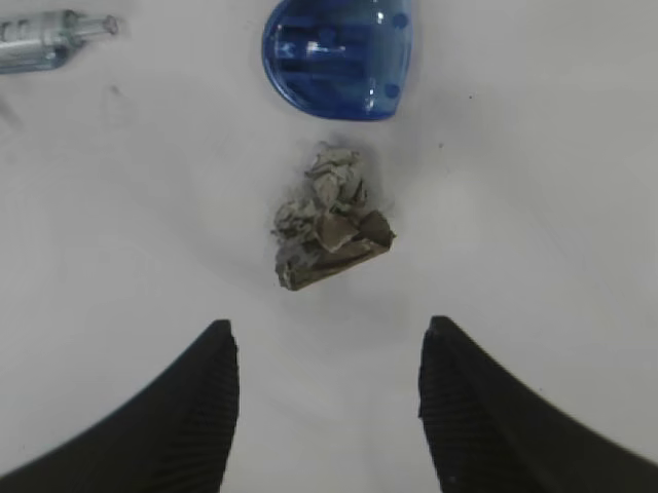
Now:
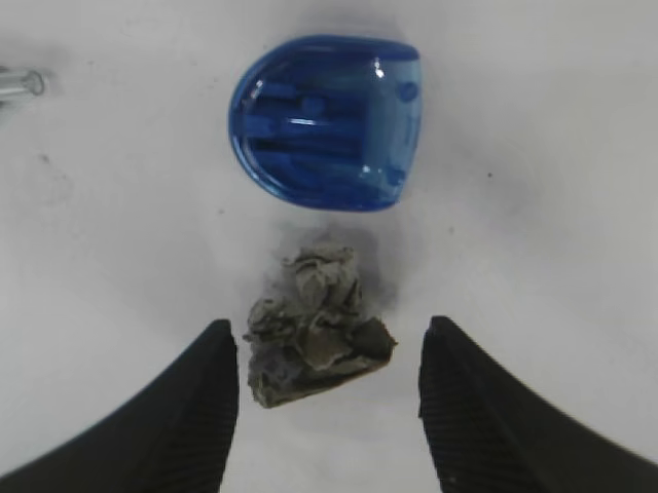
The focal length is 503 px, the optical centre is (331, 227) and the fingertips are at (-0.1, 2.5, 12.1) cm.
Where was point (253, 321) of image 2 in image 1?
[279, 220]
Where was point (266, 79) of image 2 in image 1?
[291, 12]
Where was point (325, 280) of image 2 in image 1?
[337, 180]
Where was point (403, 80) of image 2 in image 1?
[396, 11]
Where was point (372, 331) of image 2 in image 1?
[375, 220]
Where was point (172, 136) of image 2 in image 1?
[215, 68]
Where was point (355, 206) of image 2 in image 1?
[360, 117]
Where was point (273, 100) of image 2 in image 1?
[296, 29]
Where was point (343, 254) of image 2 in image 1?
[351, 158]
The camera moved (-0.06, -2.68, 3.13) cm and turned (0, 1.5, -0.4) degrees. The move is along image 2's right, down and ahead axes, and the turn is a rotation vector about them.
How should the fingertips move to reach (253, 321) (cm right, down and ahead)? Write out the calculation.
Match in image 1: (279, 220)
Lens distortion: small
Without the rotation = (279, 220) rotated by (0, -1.5, 0.4) degrees = (266, 220)
Parallax in y = 220 − 321 = -101 px
Pixels from centre = 220 − 227 = -7 px
Depth = (focal length × move down − pixels from centre × move ahead) / parallax = (503 × (-2.68) − (-7) × 3.13) / (-101) = (-1348.04 − (-21.91)) / (-101) = -1326.13 / (-101) = 13.1 cm
Right of the camera = (x − centre x) × depth / focal length = (253 − 331) × 13.1 / 503 = -2.0 cm
Down from the camera = (y − centre y) × depth / focal length = (321 − 227) × 13.1 / 503 = 2.4 cm
From the fingertips = (right, down, depth) − fingertips = (-2.0, 2.4, 13.1) − (-0.1, 2.5, 12.1) = (-1.9, -0.1, 1.0) cm
Between the fingers? maybe
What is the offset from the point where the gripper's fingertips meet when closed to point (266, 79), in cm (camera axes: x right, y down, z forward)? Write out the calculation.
Match in image 1: (291, 12)
Lens distortion: small
Without the rotation = (291, 12) rotated by (0, -1.5, 0.4) degrees = (279, 11)
Parallax in y = 11 − 79 = -68 px
Pixels from centre = 11 − 227 = -216 px
Depth = (focal length × move down − pixels from centre × move ahead) / parallax = (503 × (-2.68) − (-216) × 3.13) / (-68) = (-1348.04 − (-676.08)) / (-68) = -671.96 / (-68) = 9.9 cm
Right of the camera = (x − centre x) × depth / focal length = (266 − 331) × 9.9 / 503 = -1.3 cm
Down from the camera = (y − centre y) × depth / focal length = (79 − 227) × 9.9 / 503 = -2.9 cm
From the fingertips = (right, down, depth) − fingertips = (-1.3, -2.9, 9.9) − (-0.1, 2.5, 12.1) = (-1.2, -5.4, -2.2) cm
Between the fingers? no
